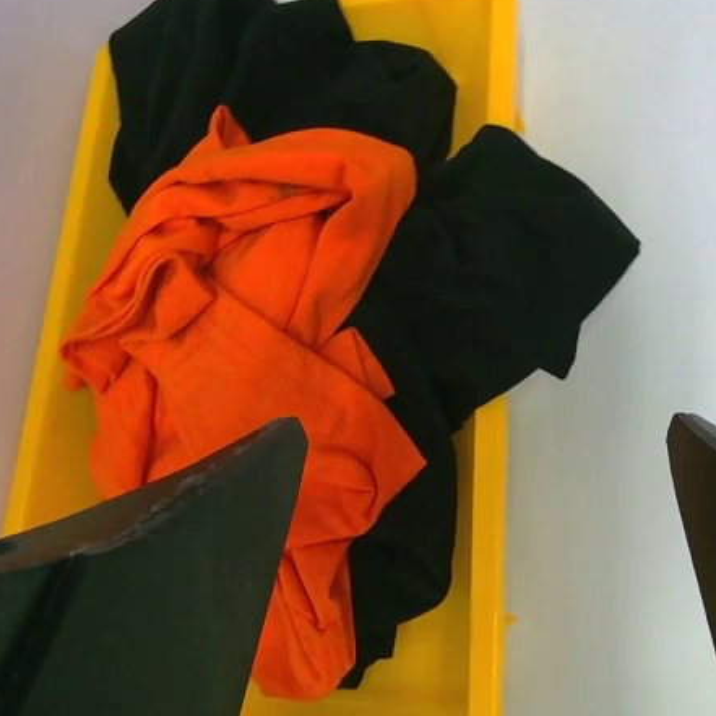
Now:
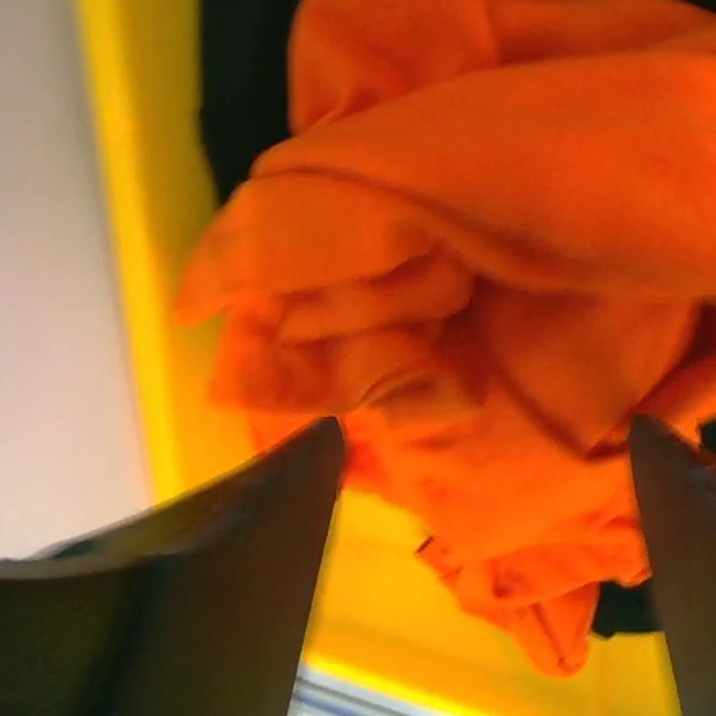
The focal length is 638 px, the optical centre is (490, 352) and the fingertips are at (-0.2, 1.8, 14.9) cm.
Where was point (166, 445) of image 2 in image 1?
[23, 485]
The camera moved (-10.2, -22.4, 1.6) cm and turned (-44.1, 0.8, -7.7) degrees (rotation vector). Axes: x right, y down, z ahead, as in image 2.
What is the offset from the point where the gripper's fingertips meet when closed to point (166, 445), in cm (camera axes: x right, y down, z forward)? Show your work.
Same point in image 1: (23, 485)
Lens distortion: small
With the camera's turn undone = (23, 485) rotated by (44.1, -0.8, 7.7) degrees = (-68, -141)
Disparity in y = -141 − 445 = -586 px
Pixels from centre = -141 − 352 = -493 px
Depth = (focal length × move down − pixels from centre × move ahead) ÷ disparity = (638 × (-22.4) − (-493) × 1.6) ÷ (-586) = (-14291.2 − (-788.8)) ÷ (-586) = -13502.4 ÷ (-586) = 23.0 cm
Right of the camera = (x − centre x) × depth ÷ focal length = (166 − 490) × 23.0 ÷ 638 = -11.7 cm
Down from the camera = (y − centre y) × depth ÷ focal length = (445 − 352) × 23.0 ÷ 638 = 3.4 cm
Offset = (right, down, depth) − fingertips = (-11.7, 3.4, 23.0) − (-0.2, 1.8, 14.9) = (-11.5, 1.6, 8.1) cm
Would closing now pinch that exact spot? no
